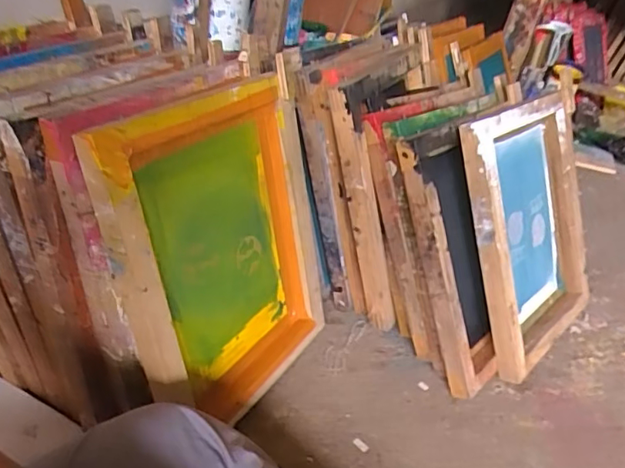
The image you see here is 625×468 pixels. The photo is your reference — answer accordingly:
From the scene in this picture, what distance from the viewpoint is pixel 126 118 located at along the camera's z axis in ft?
2.027

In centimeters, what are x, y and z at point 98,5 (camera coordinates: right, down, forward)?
(-33.8, -36.1, 85.3)

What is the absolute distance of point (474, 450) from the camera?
86.1cm

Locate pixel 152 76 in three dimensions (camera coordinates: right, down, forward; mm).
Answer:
(-219, -215, 735)

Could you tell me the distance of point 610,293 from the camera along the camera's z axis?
1.242m

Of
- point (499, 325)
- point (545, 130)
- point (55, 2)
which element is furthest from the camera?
point (545, 130)

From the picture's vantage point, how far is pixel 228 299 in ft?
2.707

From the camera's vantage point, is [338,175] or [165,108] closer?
[165,108]

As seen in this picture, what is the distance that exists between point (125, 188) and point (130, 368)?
0.854 ft

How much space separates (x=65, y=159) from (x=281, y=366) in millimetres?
496

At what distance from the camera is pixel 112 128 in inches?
23.05

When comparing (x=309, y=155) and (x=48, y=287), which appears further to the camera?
(x=309, y=155)

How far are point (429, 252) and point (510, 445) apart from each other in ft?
1.128

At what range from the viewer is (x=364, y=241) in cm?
97.5

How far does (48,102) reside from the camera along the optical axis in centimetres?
60.1

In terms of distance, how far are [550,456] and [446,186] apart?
0.468m

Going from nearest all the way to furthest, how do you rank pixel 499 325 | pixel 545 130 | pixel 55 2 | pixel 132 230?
1. pixel 132 230
2. pixel 55 2
3. pixel 499 325
4. pixel 545 130

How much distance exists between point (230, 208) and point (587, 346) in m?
0.785

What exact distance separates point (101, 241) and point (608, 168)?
1716mm

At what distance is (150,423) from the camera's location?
56.7 cm

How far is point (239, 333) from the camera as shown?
0.851 m

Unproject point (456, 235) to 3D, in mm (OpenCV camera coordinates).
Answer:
(252, 2, 948)

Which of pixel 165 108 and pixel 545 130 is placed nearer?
pixel 165 108
